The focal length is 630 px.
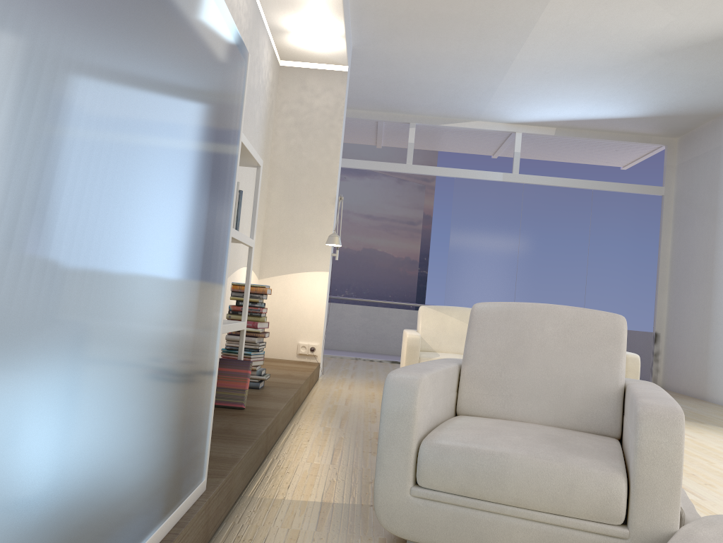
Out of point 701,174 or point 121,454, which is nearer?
point 121,454

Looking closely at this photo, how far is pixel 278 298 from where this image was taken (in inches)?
251

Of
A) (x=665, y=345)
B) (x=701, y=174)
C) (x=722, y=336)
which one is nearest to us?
(x=722, y=336)

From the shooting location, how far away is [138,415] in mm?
1304

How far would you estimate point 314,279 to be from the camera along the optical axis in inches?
251

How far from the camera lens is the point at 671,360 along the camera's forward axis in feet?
28.2

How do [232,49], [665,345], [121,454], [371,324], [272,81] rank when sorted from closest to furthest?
1. [121,454]
2. [232,49]
3. [272,81]
4. [665,345]
5. [371,324]

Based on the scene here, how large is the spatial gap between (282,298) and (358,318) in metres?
3.78

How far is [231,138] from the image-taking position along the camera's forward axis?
1.88 m

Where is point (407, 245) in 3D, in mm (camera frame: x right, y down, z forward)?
(1150, -651, 15812)

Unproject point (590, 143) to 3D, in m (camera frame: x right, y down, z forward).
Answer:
(3.43, -1.92, 9.37)

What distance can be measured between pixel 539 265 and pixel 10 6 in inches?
344

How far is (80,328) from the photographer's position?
100 cm

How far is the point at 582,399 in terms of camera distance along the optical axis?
7.85 feet

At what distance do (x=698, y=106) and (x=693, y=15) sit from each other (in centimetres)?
251

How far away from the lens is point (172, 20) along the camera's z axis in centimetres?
129

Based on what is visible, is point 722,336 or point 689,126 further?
point 689,126

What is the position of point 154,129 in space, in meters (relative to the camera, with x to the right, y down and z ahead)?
(-0.41, -0.28, 1.25)

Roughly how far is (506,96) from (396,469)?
678 centimetres

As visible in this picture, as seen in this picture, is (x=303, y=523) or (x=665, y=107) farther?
(x=665, y=107)

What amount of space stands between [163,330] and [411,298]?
14649 millimetres

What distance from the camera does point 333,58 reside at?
249 inches

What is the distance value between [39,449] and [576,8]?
585 centimetres
